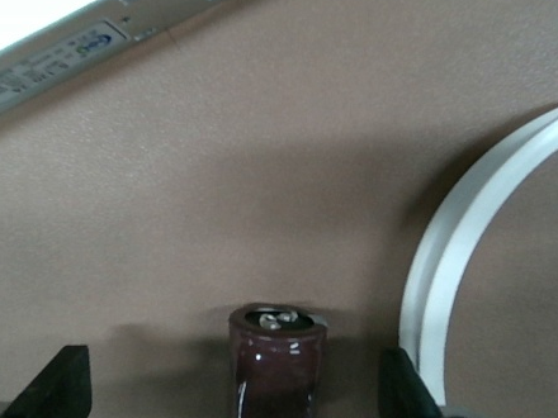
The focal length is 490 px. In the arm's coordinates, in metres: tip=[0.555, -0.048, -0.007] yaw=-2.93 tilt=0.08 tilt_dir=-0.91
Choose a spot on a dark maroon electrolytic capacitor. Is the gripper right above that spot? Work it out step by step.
Dark maroon electrolytic capacitor: at (274, 388)
Where the gripper would land: (234, 374)
Gap right in the image: about 0.014 m
Gap up in the image: about 0.005 m, after correcting for the viewing angle (in raw pixels, the point is below the landing spot)
Image right, in the arm's axes = (cos(yaw), sin(yaw)) = (cos(-2.93), sin(-2.93)) = (-0.978, -0.210)
Image up, in the arm's axes = (-sin(yaw), cos(yaw)) = (0.210, -0.978)
Move = gap right * image right + gap up * image up = 0.014 * (-0.978, -0.210) + 0.005 * (0.210, -0.978) = (-0.013, -0.008) m
Target = tip + move = (0.555, -0.048) + (-0.013, -0.008) = (0.542, -0.056) m
Distance to move = sqrt((-0.013)^2 + (-0.008)^2) = 0.015 m
Lined up (within 0.02 m)? 0.015 < 0.02, so yes
